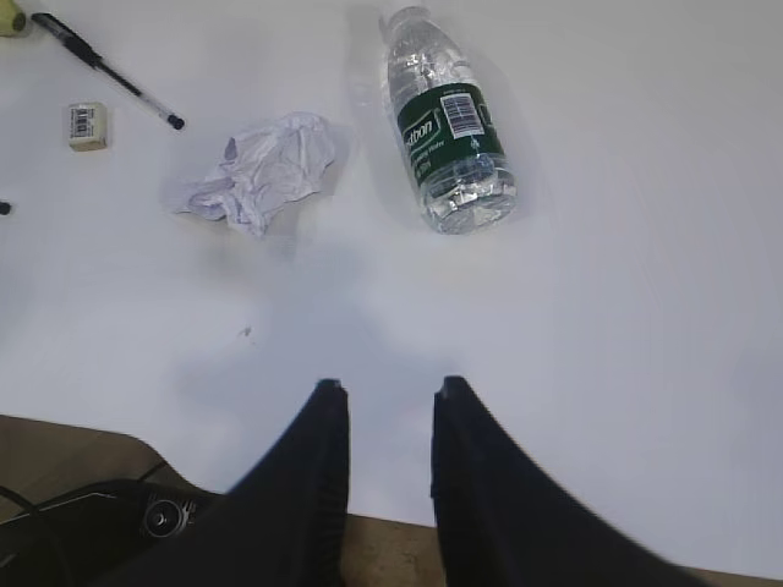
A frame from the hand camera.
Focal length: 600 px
how far to strafe and how far to raise or lower to aim at the pen seen at (71, 42)
Answer in centimeters.
Answer:
Shift 22.7 cm to the left and 4.2 cm up.
Lateral shift needed to align the end effector with the bottle seen at (455, 155)? Answer in centimeters.
Answer:
About 4.7 cm to the right.
Suppose you drive the end effector forward by 40 cm. Would you still come up short of the bottle seen at (455, 155)?
Answer:
No
What's the camera depth reading for the pen seen at (71, 42)? Answer in centimeters.
Answer:
I'd say 44.8 cm.
